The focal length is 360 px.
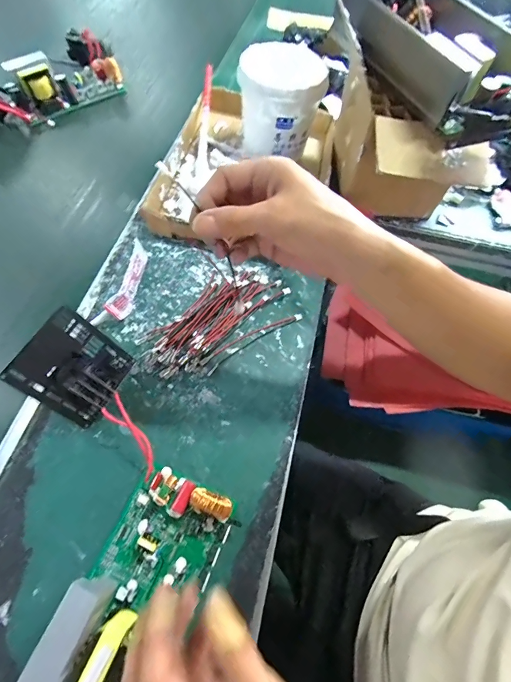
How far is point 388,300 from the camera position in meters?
0.290

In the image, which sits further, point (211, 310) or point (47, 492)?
point (211, 310)

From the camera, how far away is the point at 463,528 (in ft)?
1.199

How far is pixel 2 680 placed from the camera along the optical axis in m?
0.275

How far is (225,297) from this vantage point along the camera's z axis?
1.449 feet

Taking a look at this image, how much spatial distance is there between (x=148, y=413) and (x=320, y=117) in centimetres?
56.3

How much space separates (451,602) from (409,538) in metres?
0.143

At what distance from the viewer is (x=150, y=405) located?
0.382 metres

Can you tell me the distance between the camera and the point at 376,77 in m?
0.448

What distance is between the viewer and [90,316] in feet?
1.409

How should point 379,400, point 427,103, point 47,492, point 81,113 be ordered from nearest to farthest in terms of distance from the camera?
point 47,492 → point 427,103 → point 81,113 → point 379,400

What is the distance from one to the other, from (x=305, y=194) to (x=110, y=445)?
299 mm

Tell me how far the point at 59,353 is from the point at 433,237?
52.1 cm

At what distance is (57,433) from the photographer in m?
0.364

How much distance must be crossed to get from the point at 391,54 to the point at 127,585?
613mm

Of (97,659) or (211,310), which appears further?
(211,310)

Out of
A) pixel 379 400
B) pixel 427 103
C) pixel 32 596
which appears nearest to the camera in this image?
pixel 32 596

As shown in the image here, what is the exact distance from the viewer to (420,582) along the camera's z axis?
0.353 m

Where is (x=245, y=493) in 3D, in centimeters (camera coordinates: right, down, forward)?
(-1.0, 14.8, 34.6)

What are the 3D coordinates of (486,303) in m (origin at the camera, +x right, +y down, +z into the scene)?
(0.192, -0.032, 0.296)

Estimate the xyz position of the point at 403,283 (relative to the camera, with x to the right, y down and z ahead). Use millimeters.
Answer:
(117, -46, 281)

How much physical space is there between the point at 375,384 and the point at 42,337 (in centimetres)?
72.1

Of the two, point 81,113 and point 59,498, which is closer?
point 59,498
